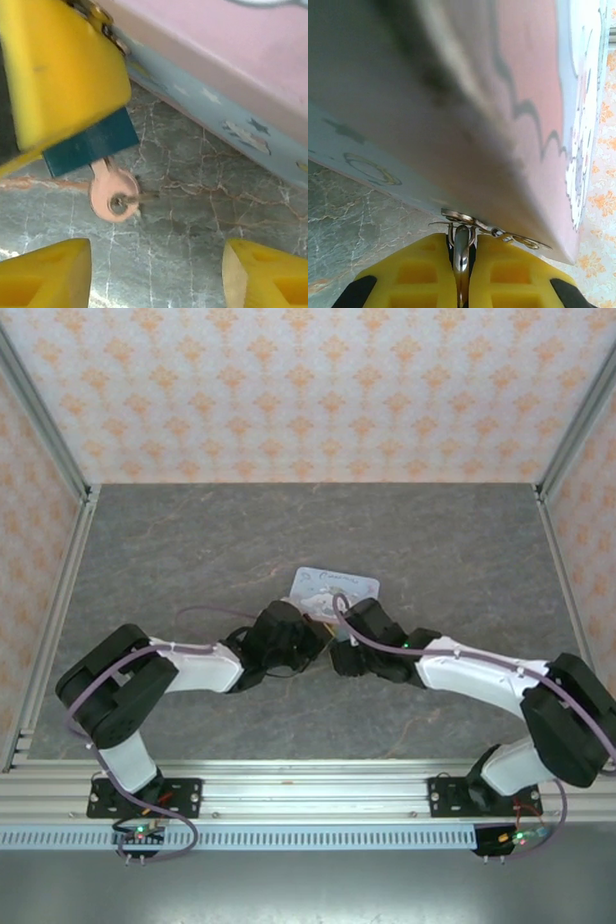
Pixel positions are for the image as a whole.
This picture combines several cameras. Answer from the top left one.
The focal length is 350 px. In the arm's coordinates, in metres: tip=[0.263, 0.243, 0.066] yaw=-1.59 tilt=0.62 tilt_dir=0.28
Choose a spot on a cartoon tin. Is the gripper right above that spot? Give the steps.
Cartoon tin: pixel (269, 63)
Spot straight below the gripper: (183, 225)
Error right in the picture ~ 0.026 m
Error up in the picture ~ 0.041 m
Picture right, in the arm's axes = (cos(yaw), sin(yaw)) = (cos(-1.59), sin(-1.59)) = (-0.019, -1.000)
Picture up, in the arm's axes = (-sin(yaw), cos(yaw)) = (1.000, -0.019)
Move = error right * picture right + error up * picture up = 0.026 * (-0.019, -1.000) + 0.041 * (1.000, -0.019) = (0.041, -0.027) m
Goal = tip + move = (0.263, 0.243) + (0.041, -0.027) = (0.304, 0.216) m
Length of the move = sqrt(0.041**2 + (-0.027)**2) = 0.049 m
Lined up (within 0.02 m)? 0.049 >= 0.02, so no
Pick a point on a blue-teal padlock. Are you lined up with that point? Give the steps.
Blue-teal padlock: pixel (90, 146)
Spot straight below the gripper: (183, 225)
Error right in the picture ~ -0.015 m
Error up in the picture ~ 0.029 m
Picture right, in the arm's axes = (cos(yaw), sin(yaw)) = (cos(-1.59), sin(-1.59)) = (-0.019, -1.000)
Picture up, in the arm's axes = (-sin(yaw), cos(yaw)) = (1.000, -0.019)
Move = error right * picture right + error up * picture up = -0.015 * (-0.019, -1.000) + 0.029 * (1.000, -0.019) = (0.029, 0.014) m
Goal = tip + move = (0.263, 0.243) + (0.029, 0.014) = (0.292, 0.257) m
Length of the move = sqrt(0.029**2 + 0.014**2) = 0.032 m
Lined up (within 0.02 m)? 0.032 >= 0.02, so no
